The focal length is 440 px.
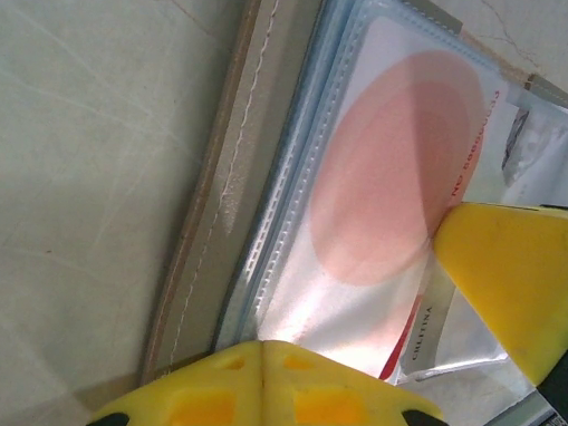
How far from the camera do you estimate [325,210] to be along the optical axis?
0.282 ft

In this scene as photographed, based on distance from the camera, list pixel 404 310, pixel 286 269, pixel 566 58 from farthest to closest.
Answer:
1. pixel 566 58
2. pixel 404 310
3. pixel 286 269

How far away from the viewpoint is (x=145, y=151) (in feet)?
0.232

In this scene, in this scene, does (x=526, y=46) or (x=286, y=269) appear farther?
(x=526, y=46)

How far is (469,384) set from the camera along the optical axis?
0.629ft

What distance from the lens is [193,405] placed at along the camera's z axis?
0.233 ft

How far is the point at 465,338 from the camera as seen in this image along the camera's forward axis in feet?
0.500

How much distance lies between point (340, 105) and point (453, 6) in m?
0.053

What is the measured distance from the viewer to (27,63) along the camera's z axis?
0.184 ft

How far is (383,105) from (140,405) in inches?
2.59

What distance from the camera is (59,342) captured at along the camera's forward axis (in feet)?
0.237

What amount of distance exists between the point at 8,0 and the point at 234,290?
57 mm

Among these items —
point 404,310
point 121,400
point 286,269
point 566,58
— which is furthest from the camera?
point 566,58

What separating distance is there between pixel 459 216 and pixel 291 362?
0.184 ft

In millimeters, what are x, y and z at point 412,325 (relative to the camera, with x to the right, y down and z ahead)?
(36, 31, 126)

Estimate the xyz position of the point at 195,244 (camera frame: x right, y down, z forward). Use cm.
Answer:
(-1.5, 0.5, 7.5)

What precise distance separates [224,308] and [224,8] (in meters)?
0.053

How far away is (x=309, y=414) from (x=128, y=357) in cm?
3.5

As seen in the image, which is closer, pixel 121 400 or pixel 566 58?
pixel 121 400

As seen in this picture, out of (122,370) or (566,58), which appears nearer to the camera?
(122,370)

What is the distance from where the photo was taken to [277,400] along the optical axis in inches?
2.62

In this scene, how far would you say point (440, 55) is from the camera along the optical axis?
3.40 inches

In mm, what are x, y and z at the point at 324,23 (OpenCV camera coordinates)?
(6, -30, 70)
